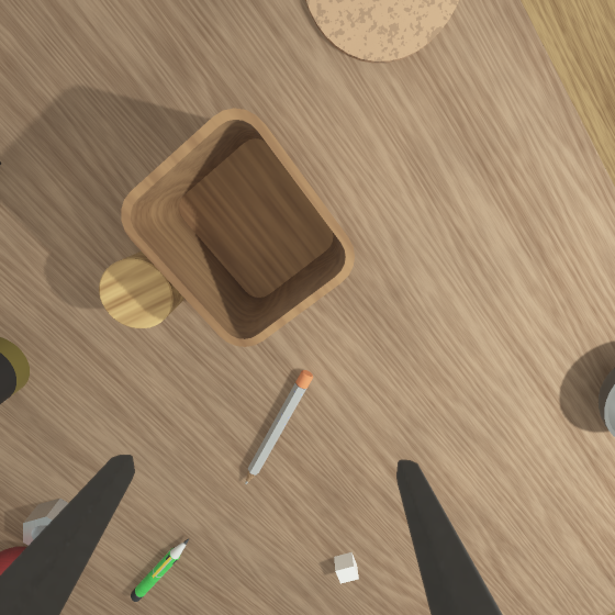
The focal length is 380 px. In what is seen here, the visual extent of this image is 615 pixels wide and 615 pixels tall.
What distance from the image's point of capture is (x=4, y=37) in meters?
0.235

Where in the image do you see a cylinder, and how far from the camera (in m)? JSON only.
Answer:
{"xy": [137, 292], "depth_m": 0.243}

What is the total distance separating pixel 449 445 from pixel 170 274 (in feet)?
0.901

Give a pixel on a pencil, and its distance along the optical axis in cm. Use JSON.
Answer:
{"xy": [279, 423], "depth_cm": 31.2}

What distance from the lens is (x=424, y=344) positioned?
0.995 feet

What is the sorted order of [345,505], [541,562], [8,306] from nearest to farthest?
1. [8,306]
2. [345,505]
3. [541,562]

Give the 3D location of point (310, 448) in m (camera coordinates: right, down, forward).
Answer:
(0.002, 0.123, 0.332)

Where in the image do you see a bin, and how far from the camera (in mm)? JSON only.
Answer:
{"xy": [237, 230], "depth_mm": 270}

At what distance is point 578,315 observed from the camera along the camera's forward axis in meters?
0.298

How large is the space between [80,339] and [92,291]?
0.042 metres

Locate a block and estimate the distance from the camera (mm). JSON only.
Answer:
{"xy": [346, 568], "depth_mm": 357}

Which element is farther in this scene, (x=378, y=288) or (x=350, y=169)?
(x=378, y=288)

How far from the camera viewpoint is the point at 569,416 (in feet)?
1.071

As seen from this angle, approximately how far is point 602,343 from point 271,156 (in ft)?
0.967

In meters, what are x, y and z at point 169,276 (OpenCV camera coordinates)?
(-0.072, -0.016, 0.198)

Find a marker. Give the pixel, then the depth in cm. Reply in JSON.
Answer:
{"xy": [157, 571], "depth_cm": 35.9}

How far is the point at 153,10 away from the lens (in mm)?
232

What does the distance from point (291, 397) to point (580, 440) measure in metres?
0.257

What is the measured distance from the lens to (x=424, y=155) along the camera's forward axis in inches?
10.23

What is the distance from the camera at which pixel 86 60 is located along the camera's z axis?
239mm

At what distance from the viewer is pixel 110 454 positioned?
331 millimetres

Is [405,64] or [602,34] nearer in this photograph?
[405,64]
